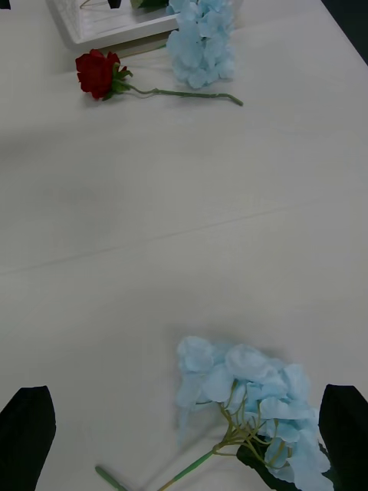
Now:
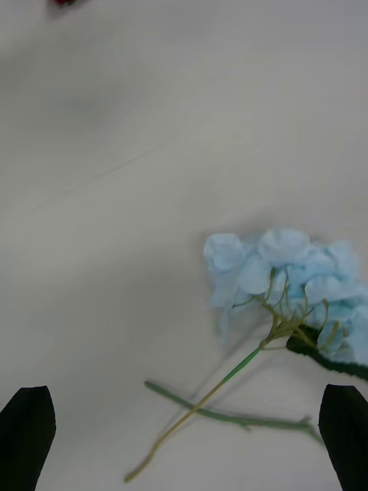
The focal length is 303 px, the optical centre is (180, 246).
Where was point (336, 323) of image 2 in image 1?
[282, 442]
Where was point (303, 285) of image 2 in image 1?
[258, 400]
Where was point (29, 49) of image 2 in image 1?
[59, 126]
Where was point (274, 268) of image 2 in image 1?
[236, 380]
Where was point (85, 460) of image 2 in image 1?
out of view
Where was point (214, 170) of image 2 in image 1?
[199, 271]
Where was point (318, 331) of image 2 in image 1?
[267, 443]
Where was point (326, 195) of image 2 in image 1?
[289, 314]
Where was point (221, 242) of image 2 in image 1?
[194, 345]
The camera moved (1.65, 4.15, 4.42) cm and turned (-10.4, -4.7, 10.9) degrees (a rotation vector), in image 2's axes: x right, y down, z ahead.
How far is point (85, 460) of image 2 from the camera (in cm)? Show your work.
Same point in image 1: out of view, so can't triangulate
Depth by eye ~ 32.3 cm
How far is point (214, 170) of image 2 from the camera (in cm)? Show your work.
Same point in image 1: (199, 271)
Lens distortion: small
Without the rotation = (199, 271) rotated by (10.4, 4.7, -10.9) degrees = (223, 210)
Shift in y = 210 - 170 = 40 px
Pixels from centre = 210 - 246 = -36 px
Depth = (focal length * move down - pixels from centre * move ahead) / shift = (303 * 4.15 - (-36) * 4.42) / 40 = (1257.45 - (-159.12)) / 40 = 1416.57 / 40 = 35.4 cm
